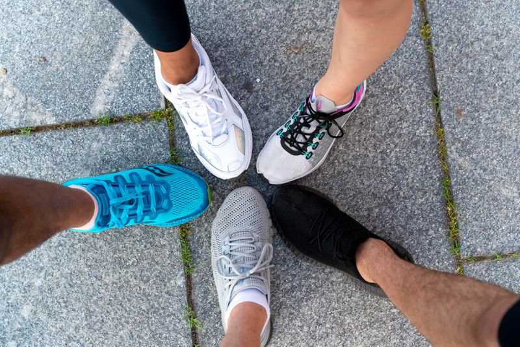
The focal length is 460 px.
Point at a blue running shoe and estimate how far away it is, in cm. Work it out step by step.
Position in the image: (146, 196)
Edges: (63, 184), (210, 193)
Size in the image = sqrt((210 - 63)**2 + (193 - 184)**2) = 147 px
Physical size ~ 26.8 cm
Distance from the camera = focal length * physical size / size in the image = 460 * 26.8 / 147 = 83.9 cm
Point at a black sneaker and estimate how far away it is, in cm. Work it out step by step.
Position in the image: (324, 232)
Edges: (273, 197), (386, 295)
Size in the image = sqrt((386 - 273)**2 + (295 - 197)**2) = 150 px
Physical size ~ 28.2 cm
Distance from the camera = focal length * physical size / size in the image = 460 * 28.2 / 150 = 86.5 cm
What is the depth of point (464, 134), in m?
0.880
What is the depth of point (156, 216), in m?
0.830
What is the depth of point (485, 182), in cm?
87.7
